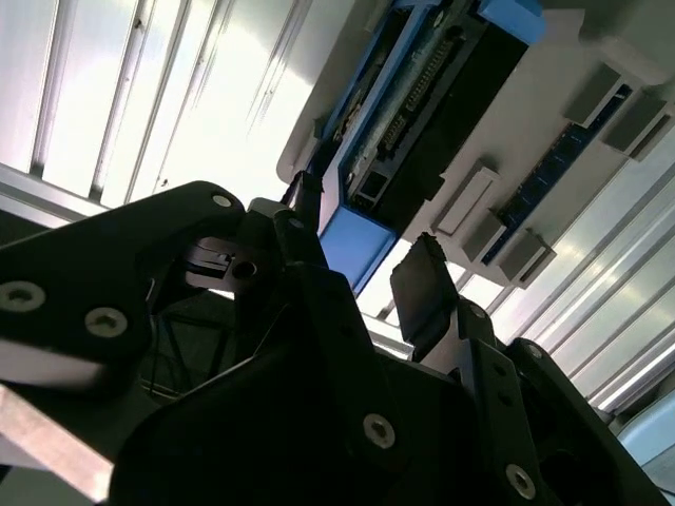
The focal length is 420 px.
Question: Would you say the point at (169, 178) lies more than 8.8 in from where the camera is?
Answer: yes

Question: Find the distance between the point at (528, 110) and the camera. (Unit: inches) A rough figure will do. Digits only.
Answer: 10

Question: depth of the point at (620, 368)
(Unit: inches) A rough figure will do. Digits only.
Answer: 15

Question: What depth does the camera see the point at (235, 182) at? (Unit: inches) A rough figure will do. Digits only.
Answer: 12

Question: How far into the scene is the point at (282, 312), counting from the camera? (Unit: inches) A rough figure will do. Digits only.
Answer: 4

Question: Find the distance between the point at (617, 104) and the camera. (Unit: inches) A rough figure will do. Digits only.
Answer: 9

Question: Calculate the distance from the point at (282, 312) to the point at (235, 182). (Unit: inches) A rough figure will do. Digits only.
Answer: 9

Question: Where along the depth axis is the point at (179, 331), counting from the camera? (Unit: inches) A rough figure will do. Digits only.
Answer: 53

